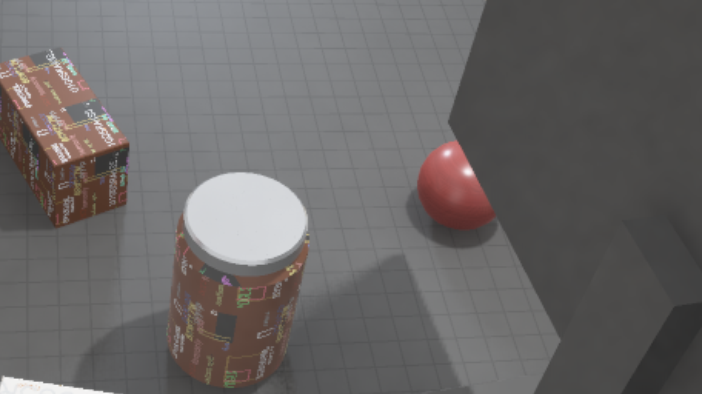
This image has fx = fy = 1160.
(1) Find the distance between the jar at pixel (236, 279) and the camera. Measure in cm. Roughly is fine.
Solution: Approximately 73 centimeters
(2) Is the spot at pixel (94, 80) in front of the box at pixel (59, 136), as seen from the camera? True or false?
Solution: False
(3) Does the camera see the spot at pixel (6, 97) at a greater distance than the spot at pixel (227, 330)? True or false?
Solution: True
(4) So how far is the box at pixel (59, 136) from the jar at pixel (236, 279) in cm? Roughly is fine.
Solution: Approximately 22 centimeters
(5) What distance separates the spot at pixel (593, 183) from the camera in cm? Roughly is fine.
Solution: Approximately 66 centimeters
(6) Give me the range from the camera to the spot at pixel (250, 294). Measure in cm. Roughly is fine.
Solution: Approximately 73 centimeters
